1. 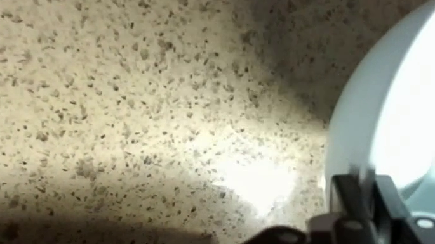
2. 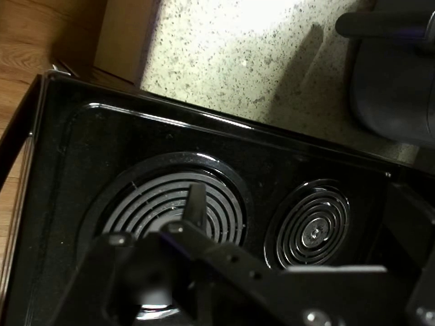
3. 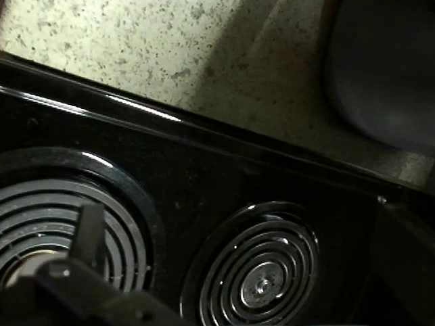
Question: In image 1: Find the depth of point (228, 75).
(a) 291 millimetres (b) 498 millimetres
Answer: a

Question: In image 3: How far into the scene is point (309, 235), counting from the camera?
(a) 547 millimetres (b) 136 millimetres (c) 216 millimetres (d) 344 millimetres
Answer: a

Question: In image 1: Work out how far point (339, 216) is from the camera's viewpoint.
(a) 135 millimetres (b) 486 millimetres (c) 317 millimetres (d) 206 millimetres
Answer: a

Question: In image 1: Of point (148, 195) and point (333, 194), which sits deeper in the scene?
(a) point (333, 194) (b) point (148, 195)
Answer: b

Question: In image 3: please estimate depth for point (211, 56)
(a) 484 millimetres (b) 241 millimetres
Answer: a

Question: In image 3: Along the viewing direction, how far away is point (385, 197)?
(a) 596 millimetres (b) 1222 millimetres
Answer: a

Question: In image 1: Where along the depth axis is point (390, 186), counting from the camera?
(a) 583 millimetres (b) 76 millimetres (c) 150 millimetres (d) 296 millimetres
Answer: c

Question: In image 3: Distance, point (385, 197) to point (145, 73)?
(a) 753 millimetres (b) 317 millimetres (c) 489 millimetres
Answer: b

